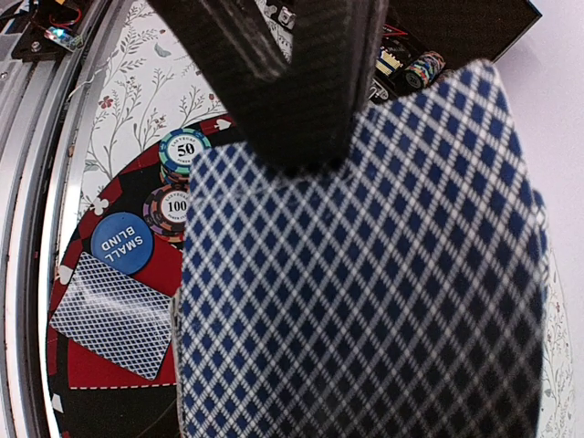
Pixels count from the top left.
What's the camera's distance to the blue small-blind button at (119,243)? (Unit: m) about 0.201 metres
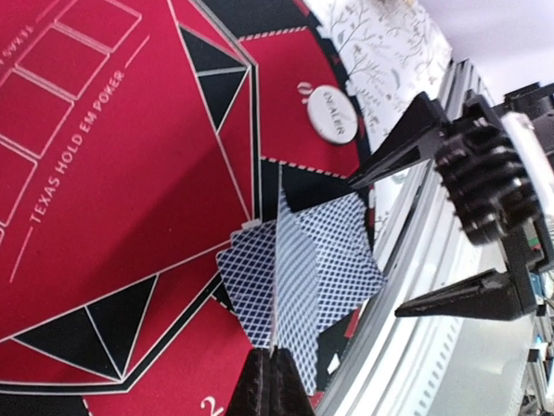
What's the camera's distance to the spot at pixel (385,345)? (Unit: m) about 0.229 metres
